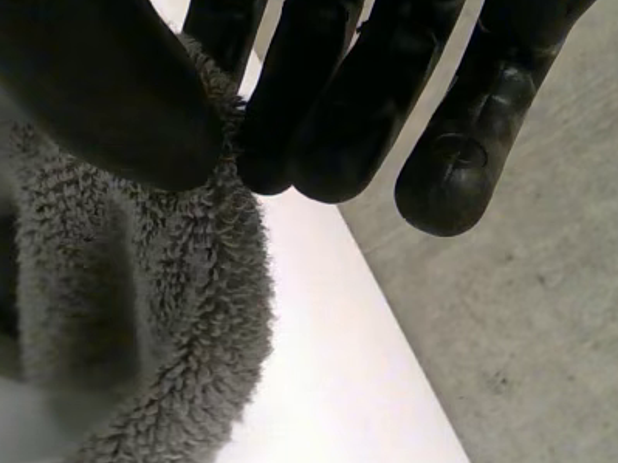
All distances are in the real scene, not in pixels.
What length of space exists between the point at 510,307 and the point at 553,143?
182 millimetres

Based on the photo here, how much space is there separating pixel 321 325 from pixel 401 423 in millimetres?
129

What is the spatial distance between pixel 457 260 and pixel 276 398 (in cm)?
32.3

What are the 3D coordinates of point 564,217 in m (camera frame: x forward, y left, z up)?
(0.665, -0.266, 0.015)

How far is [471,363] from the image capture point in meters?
0.704

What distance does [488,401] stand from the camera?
692mm

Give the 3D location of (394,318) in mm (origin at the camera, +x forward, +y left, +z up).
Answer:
(750, -102, -105)

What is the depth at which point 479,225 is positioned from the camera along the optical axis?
712 millimetres

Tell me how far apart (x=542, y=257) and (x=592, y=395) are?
0.481ft

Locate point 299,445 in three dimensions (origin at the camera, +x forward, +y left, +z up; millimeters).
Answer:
(477, 8, -167)

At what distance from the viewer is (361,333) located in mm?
661

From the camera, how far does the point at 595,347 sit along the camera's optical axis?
0.640 meters

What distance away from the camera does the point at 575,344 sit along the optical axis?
650mm

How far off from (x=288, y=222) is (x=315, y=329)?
0.137 meters

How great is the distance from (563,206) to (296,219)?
28.2cm

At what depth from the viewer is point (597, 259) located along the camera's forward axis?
64.5 centimetres

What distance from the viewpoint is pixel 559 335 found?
0.658 meters

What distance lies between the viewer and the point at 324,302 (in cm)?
63.5
